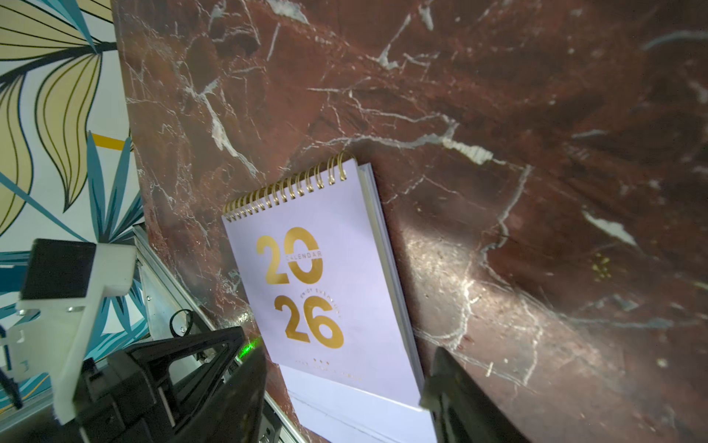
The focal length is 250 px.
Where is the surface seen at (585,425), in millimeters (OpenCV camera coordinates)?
(100, 82, 105)

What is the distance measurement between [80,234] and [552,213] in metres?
0.592

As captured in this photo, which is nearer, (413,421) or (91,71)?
(413,421)

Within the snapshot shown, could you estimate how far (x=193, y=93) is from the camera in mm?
223

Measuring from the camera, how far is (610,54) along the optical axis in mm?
76

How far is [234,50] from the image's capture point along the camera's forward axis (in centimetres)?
17.7

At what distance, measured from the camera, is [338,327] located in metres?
0.160

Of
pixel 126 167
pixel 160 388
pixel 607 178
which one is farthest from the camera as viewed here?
pixel 126 167

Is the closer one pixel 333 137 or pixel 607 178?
pixel 607 178

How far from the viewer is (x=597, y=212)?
0.087m

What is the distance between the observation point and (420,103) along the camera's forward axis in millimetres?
112

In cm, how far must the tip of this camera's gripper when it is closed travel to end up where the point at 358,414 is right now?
12.1

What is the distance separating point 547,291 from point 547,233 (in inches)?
0.91

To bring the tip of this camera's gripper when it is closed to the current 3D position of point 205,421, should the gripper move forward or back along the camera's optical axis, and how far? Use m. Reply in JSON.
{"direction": "back", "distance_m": 0.033}

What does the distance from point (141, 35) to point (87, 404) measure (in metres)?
0.304

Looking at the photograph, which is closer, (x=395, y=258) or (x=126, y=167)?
(x=395, y=258)

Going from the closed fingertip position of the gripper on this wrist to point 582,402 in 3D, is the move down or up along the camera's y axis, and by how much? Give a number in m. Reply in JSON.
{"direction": "down", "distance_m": 0.021}

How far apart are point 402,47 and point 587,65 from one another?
6.6 centimetres

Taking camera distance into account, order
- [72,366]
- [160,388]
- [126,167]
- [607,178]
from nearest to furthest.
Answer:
[607,178], [72,366], [160,388], [126,167]

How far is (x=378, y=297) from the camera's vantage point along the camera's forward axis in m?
0.136

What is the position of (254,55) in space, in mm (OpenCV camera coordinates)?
(-63, -102, 167)

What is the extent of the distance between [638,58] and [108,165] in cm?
55.9

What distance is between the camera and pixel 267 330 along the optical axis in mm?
217

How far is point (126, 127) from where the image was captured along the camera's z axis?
386mm

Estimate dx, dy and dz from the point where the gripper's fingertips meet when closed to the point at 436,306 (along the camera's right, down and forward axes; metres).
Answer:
(0.047, -0.006, 0.038)

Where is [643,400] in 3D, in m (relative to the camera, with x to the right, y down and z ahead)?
(0.110, 0.063, 0.092)

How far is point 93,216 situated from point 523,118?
1.865 ft
